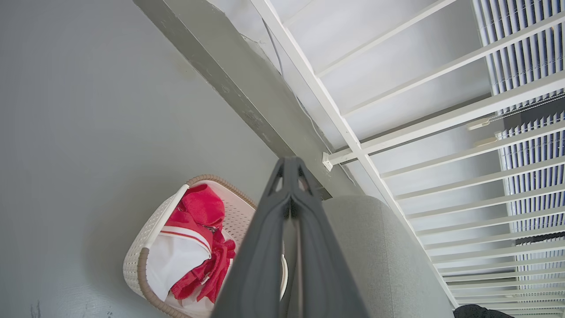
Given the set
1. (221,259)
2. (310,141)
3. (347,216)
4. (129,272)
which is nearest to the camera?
(129,272)

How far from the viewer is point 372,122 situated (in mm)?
1111

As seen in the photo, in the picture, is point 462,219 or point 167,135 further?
point 462,219

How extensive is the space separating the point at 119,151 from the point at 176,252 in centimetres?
23.8

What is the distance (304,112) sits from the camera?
1051 millimetres

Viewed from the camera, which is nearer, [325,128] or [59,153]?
[59,153]

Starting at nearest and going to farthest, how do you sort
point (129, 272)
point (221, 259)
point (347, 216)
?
point (129, 272), point (221, 259), point (347, 216)

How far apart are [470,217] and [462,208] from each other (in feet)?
0.517

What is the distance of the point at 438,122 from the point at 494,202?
580 mm

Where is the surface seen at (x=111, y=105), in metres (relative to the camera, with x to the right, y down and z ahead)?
(-0.359, -0.099, 0.450)

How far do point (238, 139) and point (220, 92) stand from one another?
163 millimetres

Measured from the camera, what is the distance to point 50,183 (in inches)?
13.27

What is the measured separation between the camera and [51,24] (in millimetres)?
401

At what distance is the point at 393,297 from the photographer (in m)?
0.473

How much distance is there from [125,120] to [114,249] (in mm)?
260

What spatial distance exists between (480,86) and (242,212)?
3.566ft

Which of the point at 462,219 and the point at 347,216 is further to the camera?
the point at 462,219

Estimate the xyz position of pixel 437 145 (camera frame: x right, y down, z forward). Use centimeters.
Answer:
(76.5, -3.1, 104.8)

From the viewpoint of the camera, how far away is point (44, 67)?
0.374 metres

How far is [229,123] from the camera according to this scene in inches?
27.97

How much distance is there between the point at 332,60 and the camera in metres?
0.946

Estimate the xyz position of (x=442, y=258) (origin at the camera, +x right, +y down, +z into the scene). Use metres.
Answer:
(0.985, 0.647, 1.287)

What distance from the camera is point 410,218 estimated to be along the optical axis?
1.213 metres
